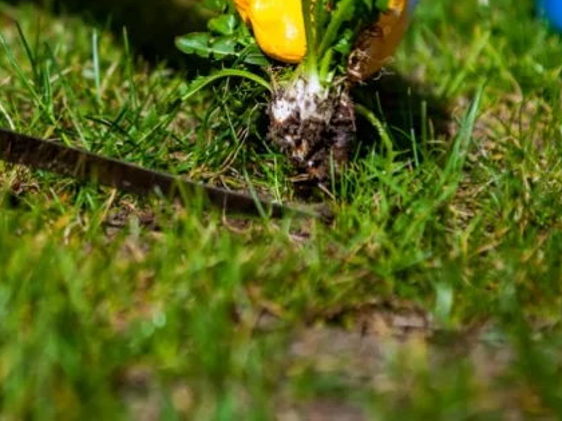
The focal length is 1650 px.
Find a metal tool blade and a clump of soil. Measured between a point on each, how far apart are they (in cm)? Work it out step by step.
Metal tool blade: at (97, 166), depth ≈ 66.4 cm
Clump of soil: at (313, 127), depth ≈ 66.0 cm
Difference across the image ≈ 8.8 cm
Depth difference = 66.4 - 66.0 = 0.4 cm
Straight-line distance = √(difference across the image² + depth difference²) = √(8.8² + 0.4²) = 8.8 cm
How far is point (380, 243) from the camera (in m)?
0.634
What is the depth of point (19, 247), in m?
0.614
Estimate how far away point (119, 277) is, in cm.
61.2
